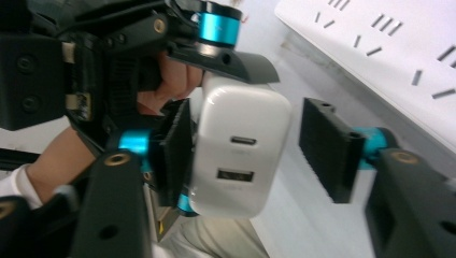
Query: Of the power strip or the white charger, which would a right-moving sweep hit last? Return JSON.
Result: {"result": "the power strip"}
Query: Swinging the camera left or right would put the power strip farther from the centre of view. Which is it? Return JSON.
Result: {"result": "left"}
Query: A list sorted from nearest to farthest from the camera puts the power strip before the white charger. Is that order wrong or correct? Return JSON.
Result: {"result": "wrong"}
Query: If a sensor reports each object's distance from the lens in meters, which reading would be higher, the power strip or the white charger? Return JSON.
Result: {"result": "the power strip"}
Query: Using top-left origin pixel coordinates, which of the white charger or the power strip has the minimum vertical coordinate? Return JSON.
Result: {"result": "the power strip"}
